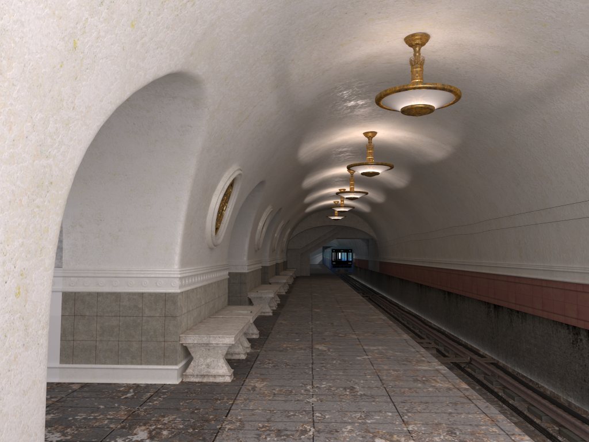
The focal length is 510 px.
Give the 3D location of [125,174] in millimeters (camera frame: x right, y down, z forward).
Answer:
(-1807, -494, 5441)

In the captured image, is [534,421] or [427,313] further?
[427,313]

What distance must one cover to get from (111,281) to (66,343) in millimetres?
827

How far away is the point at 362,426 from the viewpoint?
417 cm

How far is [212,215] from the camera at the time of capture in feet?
22.0

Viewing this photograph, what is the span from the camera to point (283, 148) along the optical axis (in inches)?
364

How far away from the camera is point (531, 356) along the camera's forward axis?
979cm

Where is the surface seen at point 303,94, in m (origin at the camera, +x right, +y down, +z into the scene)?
(0.13, -1.76, 7.06)

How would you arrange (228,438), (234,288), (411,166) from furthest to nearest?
(411,166) > (234,288) > (228,438)

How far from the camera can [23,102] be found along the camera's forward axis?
2.31m

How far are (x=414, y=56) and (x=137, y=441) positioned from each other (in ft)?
16.5

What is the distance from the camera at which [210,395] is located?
506cm

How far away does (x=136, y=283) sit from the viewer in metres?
5.58

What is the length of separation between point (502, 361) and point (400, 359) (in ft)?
18.4

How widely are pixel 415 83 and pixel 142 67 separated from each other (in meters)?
3.35

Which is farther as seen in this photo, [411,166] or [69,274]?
[411,166]

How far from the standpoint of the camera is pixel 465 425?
166 inches

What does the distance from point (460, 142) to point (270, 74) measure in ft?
18.0

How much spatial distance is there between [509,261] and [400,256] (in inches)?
512

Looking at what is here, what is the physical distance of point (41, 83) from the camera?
2.39 metres

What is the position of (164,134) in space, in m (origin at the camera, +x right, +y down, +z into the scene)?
(-1.30, -0.87, 5.10)

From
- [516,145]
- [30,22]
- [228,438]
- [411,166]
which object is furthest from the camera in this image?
[411,166]

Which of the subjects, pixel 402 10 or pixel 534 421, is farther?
pixel 534 421
